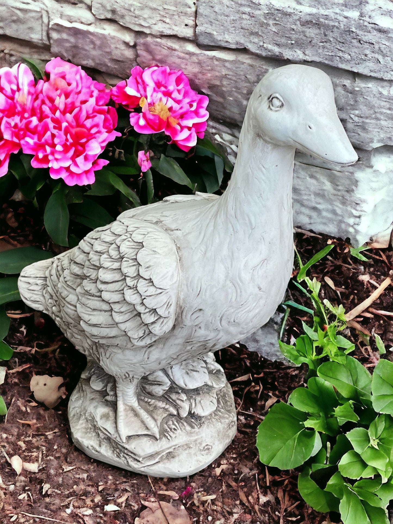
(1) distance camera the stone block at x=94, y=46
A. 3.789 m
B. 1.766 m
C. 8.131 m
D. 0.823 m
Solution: D
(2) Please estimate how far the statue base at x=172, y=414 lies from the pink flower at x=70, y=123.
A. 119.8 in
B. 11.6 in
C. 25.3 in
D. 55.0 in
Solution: B
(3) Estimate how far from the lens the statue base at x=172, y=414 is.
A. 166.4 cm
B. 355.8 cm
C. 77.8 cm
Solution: C
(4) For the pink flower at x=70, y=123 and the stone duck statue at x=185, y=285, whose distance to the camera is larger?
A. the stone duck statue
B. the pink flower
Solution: B
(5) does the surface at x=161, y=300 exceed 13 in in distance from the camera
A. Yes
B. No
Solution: A
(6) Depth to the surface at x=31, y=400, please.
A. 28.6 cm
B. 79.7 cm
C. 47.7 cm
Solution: B
